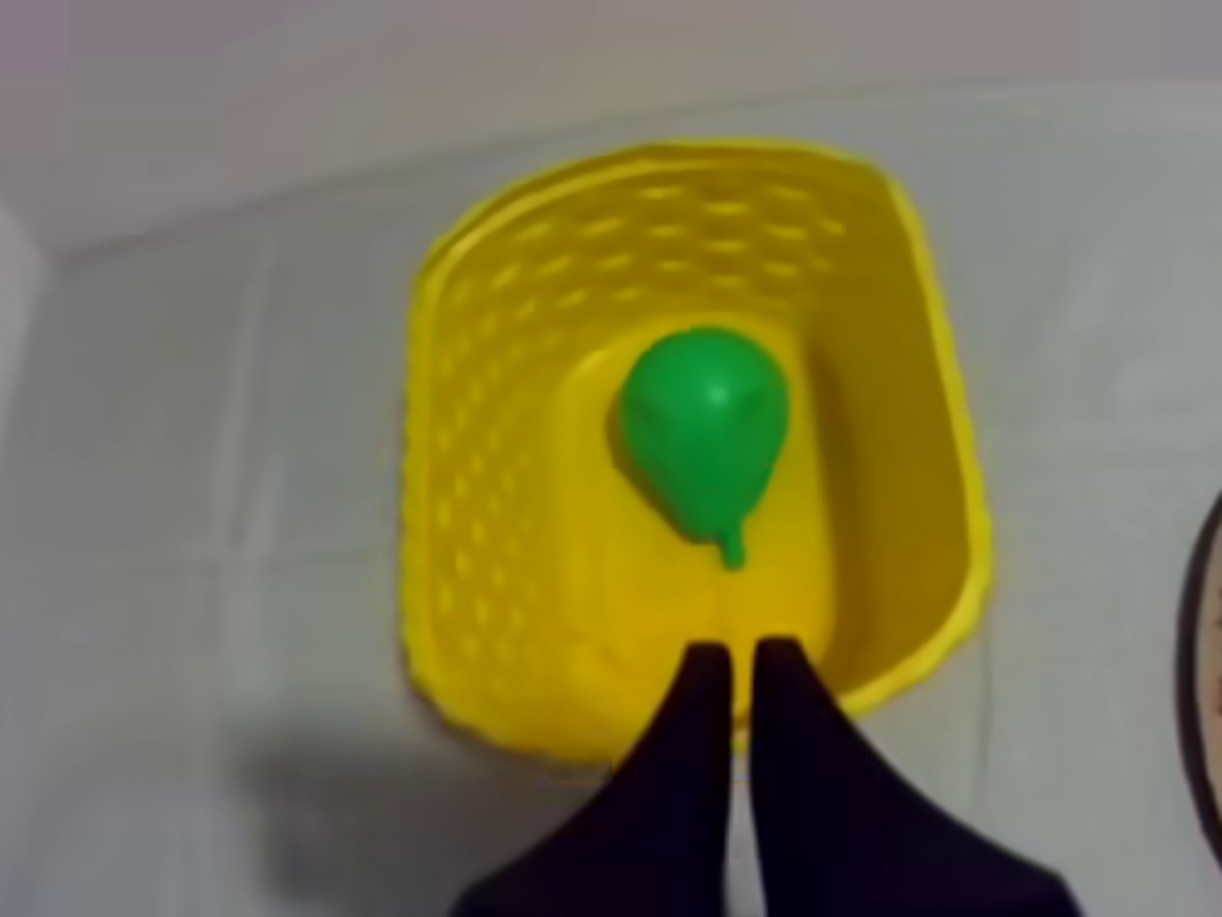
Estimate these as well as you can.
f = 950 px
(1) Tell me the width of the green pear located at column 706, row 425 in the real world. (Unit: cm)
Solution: 7.0 centimeters.
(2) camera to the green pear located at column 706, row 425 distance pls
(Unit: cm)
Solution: 37.2 centimeters.
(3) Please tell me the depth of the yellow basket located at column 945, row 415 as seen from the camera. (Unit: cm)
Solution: 30.7 centimeters.
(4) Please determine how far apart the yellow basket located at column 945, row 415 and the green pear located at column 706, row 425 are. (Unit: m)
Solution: 0.103 meters.
